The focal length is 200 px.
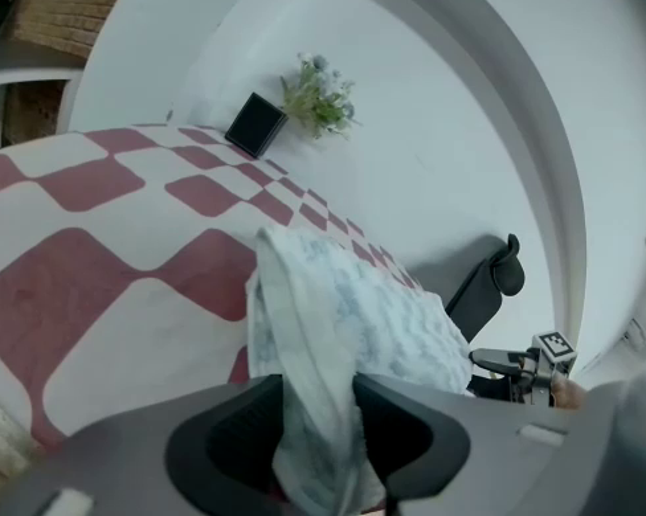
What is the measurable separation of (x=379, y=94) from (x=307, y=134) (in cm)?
23.2

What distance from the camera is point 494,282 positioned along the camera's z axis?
0.662m

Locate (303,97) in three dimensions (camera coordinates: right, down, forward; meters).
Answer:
(-0.041, -0.381, 0.408)

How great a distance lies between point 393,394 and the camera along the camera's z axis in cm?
6.8

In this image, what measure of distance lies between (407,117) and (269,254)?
2.038 ft

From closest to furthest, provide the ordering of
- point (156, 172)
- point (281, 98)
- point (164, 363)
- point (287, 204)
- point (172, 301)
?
point (164, 363) < point (172, 301) < point (156, 172) < point (287, 204) < point (281, 98)

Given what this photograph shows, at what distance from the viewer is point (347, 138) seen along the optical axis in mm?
535

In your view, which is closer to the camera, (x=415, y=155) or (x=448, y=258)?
(x=415, y=155)

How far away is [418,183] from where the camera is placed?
0.594 meters

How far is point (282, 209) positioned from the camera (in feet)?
1.010

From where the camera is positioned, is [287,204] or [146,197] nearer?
[146,197]

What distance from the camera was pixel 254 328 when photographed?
110 mm

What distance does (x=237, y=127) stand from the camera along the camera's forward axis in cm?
38.1

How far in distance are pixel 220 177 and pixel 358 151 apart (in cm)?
43.9

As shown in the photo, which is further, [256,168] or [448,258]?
[448,258]

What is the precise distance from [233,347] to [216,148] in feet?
1.187

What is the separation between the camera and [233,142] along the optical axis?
397 mm

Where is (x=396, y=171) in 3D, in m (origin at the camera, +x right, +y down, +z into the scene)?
(0.225, -0.268, 0.579)

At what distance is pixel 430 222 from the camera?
658 mm

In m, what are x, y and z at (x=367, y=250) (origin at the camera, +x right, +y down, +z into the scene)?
(0.109, -0.019, 0.490)

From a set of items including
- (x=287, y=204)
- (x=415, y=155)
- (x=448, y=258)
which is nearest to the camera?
(x=287, y=204)

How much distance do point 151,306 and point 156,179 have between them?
0.145 metres

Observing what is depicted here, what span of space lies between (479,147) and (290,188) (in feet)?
2.051
